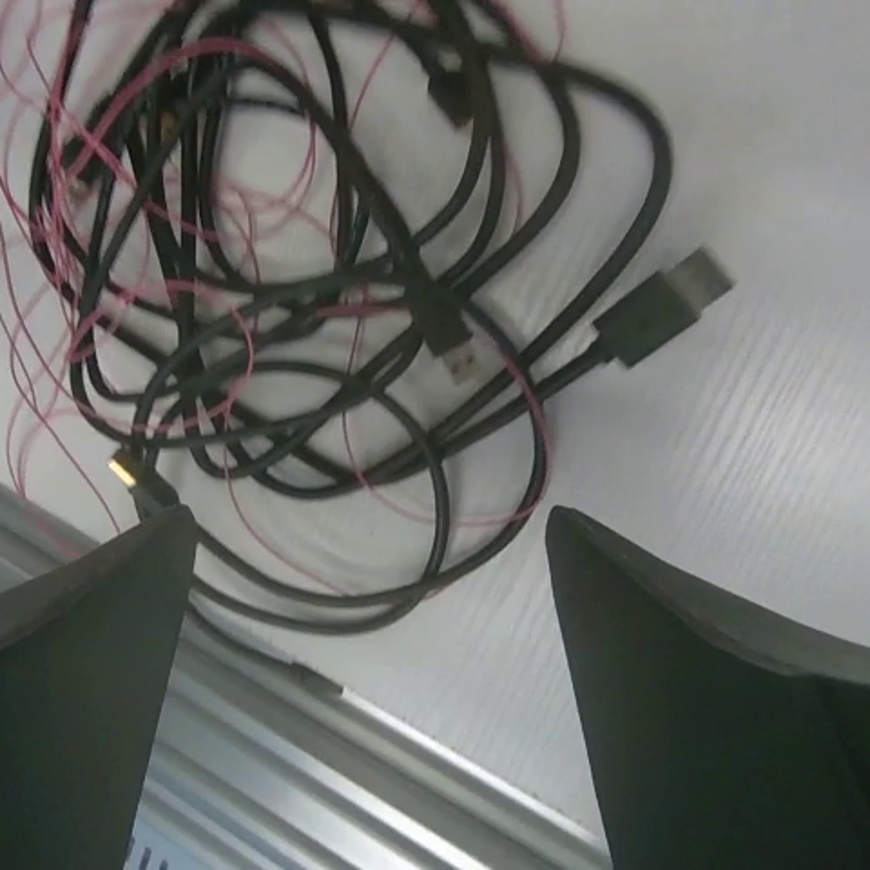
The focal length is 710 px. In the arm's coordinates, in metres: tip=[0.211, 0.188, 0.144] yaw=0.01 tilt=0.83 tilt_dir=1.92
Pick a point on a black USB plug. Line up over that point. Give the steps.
Black USB plug: at (669, 299)
Spot straight below the gripper: (487, 451)
Offset right in the image ≈ 0.062 m
Offset up in the image ≈ 0.054 m
Image right, in the arm's axes = (cos(yaw), sin(yaw)) = (cos(0.01), sin(0.01)) = (1.000, 0.010)
Image up, in the arm's axes = (-sin(yaw), cos(yaw)) = (-0.010, 1.000)
Move = offset right × image right + offset up × image up = 0.062 × (1.000, 0.010) + 0.054 × (-0.010, 1.000) = (0.061, 0.055) m
Target = tip + move = (0.211, 0.188) + (0.061, 0.055) = (0.272, 0.243) m
Length of the move = √(0.061² + 0.055²) = 0.082 m
Already lined up (within 0.02 m)? 0.082 ≥ 0.02, so no
